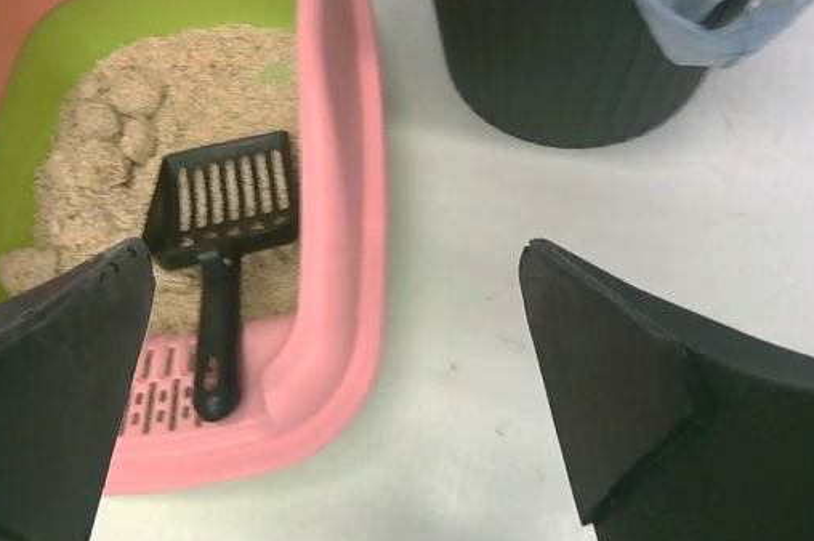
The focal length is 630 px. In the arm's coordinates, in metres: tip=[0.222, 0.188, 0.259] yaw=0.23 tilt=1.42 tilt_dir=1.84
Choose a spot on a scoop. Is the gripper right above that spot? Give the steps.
Scoop: at (221, 215)
Where the gripper would land: (431, 423)
Error right in the image ≈ -0.133 m
Error up in the image ≈ 0.136 m
Image right, in the arm's axes = (cos(yaw), sin(yaw)) = (cos(0.23), sin(0.23)) = (0.974, 0.228)
Image up, in the arm's axes = (-sin(yaw), cos(yaw)) = (-0.228, 0.974)
Move = error right * image right + error up * image up = -0.133 * (0.974, 0.228) + 0.136 * (-0.228, 0.974) = (-0.161, 0.102) m
New position = tip + move = (0.222, 0.188) + (-0.161, 0.102) = (0.061, 0.290) m
Distance to move = sqrt((-0.161)^2 + 0.102^2) = 0.191 m
Lined up (within 0.02 m)? 0.191 >= 0.02, so no
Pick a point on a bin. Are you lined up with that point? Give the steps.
Bin: at (550, 31)
Where the gripper would land: (431, 423)
Error right in the image ≈ 0.084 m
Error up in the image ≈ 0.169 m
Image right, in the arm's axes = (cos(yaw), sin(yaw)) = (cos(0.23), sin(0.23)) = (0.974, 0.228)
Image up, in the arm's axes = (-sin(yaw), cos(yaw)) = (-0.228, 0.974)
Move = error right * image right + error up * image up = 0.084 * (0.974, 0.228) + 0.169 * (-0.228, 0.974) = (0.043, 0.184) m
New position = tip + move = (0.222, 0.188) + (0.043, 0.184) = (0.265, 0.372) m
Distance to move = sqrt(0.043^2 + 0.184^2) = 0.189 m
Lined up (within 0.02 m)? 0.189 >= 0.02, so no
